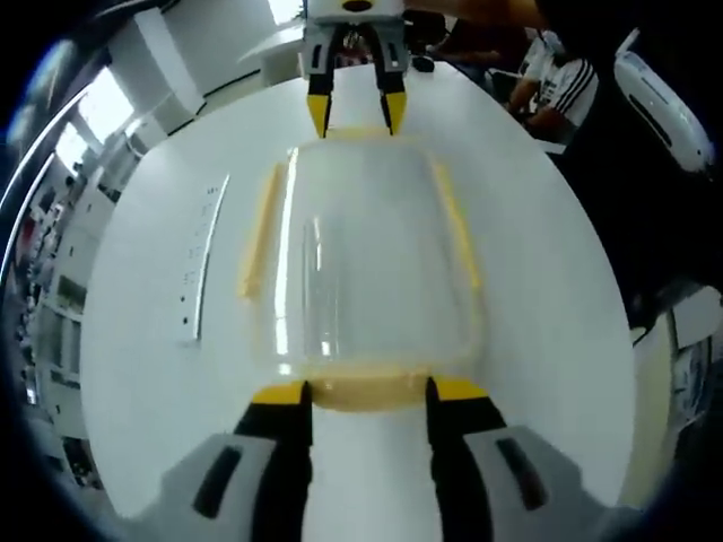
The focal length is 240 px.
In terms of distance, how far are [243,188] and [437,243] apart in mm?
307

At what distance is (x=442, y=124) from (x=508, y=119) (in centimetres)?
17.3

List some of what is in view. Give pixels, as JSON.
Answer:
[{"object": "clear lid", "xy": [362, 226]}, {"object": "round white table", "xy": [124, 439]}]

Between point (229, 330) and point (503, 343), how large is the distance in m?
0.297

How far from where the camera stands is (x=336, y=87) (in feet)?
1.517

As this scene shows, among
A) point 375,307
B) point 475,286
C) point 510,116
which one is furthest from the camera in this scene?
point 510,116

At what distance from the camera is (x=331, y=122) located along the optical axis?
380 millimetres

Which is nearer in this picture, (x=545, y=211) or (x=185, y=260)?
(x=545, y=211)

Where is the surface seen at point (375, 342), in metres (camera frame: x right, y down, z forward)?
(0.008, 0.056, 0.179)

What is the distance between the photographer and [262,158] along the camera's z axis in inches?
14.15

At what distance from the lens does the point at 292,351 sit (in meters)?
0.211

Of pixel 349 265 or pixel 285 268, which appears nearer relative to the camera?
pixel 349 265

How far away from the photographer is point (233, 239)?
29.0 cm

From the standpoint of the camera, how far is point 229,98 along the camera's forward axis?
2501mm

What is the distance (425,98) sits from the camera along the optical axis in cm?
39.6

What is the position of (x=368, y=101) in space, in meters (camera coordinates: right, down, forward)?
(0.007, -0.354, 0.406)

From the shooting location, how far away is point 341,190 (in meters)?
0.294

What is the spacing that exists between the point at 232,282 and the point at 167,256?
179 millimetres
